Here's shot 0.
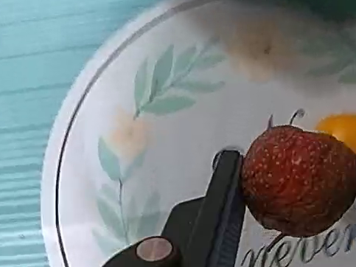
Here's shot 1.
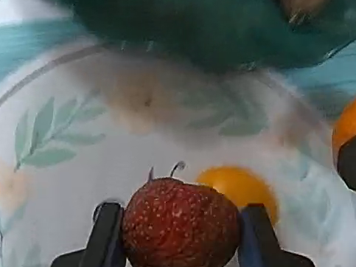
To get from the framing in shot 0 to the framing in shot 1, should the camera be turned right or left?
right
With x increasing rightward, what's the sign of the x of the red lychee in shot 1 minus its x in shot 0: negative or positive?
negative
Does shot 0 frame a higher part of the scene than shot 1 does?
no
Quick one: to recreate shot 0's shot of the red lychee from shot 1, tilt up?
no
